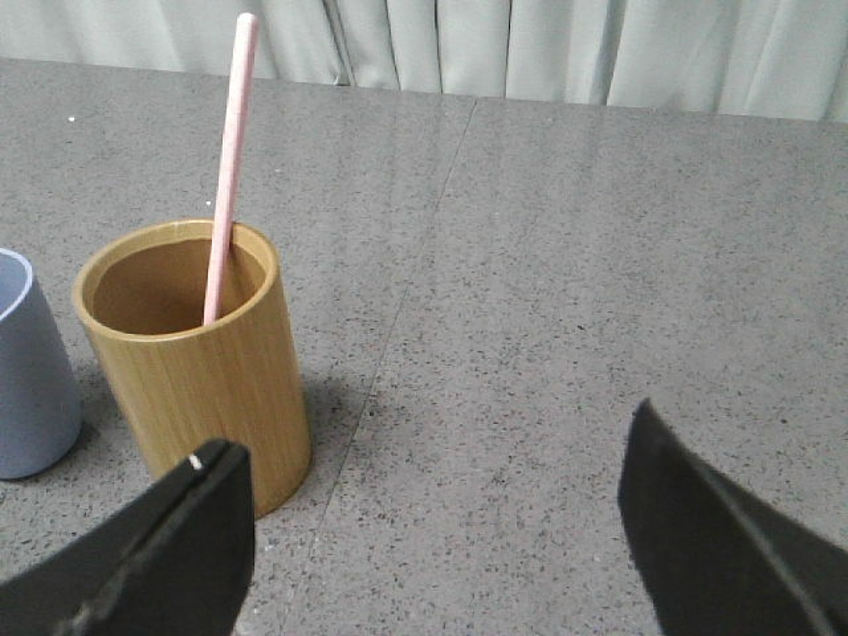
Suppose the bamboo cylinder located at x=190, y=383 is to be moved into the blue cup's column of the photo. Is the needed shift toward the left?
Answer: Yes
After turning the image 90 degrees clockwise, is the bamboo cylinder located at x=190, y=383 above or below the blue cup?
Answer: Below
